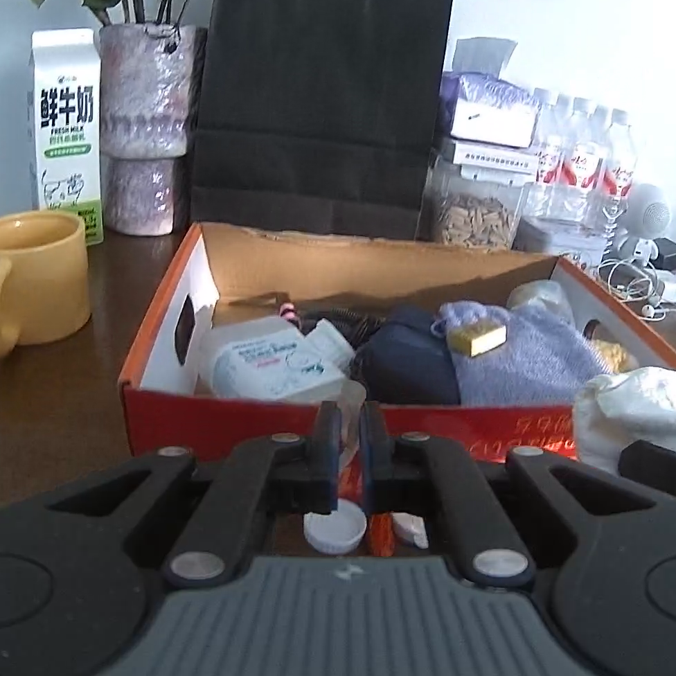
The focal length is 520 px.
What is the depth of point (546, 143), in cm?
62.3
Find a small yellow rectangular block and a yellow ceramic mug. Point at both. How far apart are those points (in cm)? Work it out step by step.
Small yellow rectangular block: pixel (477, 337), depth ≈ 30.6 cm
Yellow ceramic mug: pixel (31, 279), depth ≈ 31.0 cm
Difference in the image plane ≈ 30.0 cm
Depth difference = 31.0 − 30.6 = 0.4 cm
Total distance = √(difference in the image plane² + depth difference²) = √(30.0² + 0.4²) = 30.0 cm
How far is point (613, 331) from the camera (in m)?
0.362
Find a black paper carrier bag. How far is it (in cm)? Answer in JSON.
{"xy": [320, 95], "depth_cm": 51.5}
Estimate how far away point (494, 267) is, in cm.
44.9
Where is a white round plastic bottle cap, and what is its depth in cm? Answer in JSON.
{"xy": [333, 527], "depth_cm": 22.2}
